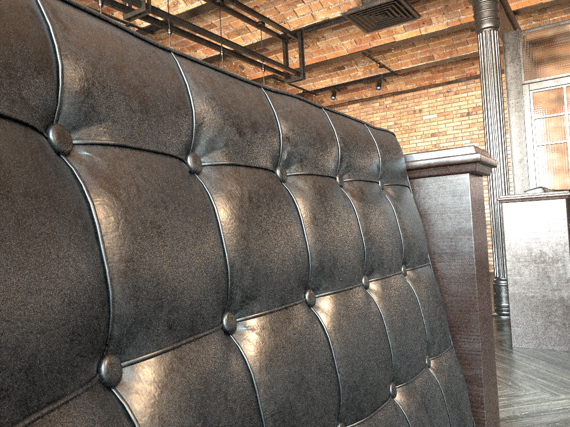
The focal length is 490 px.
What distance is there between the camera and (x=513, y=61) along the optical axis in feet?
18.4

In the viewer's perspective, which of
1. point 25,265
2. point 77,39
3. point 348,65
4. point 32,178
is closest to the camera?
point 25,265

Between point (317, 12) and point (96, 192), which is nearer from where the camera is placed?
point (96, 192)

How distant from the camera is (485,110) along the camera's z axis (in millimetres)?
4975

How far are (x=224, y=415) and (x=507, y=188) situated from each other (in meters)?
5.03

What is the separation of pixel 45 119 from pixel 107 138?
0.06 meters

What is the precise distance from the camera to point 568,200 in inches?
178

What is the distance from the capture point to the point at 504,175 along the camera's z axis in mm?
4902

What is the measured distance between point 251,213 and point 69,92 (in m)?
0.24

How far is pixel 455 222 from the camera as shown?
109 cm

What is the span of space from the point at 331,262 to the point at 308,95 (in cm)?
947

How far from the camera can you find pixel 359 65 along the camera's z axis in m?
8.24

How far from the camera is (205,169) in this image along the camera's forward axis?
547 mm

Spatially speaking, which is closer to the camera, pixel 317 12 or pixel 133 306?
pixel 133 306

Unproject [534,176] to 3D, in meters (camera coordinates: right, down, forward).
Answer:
(2.77, -0.41, 5.49)

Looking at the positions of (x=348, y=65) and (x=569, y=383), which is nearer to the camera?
(x=569, y=383)

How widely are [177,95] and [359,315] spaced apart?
15.9 inches

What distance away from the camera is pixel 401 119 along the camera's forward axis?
9.79 meters

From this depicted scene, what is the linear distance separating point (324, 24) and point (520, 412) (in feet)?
16.2

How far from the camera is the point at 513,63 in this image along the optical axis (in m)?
5.61

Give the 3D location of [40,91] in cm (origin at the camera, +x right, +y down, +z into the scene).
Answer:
(-17, -8, 34)

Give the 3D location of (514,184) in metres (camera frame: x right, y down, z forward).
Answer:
(2.61, -0.33, 5.62)

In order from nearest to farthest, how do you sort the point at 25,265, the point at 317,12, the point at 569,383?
the point at 25,265, the point at 569,383, the point at 317,12
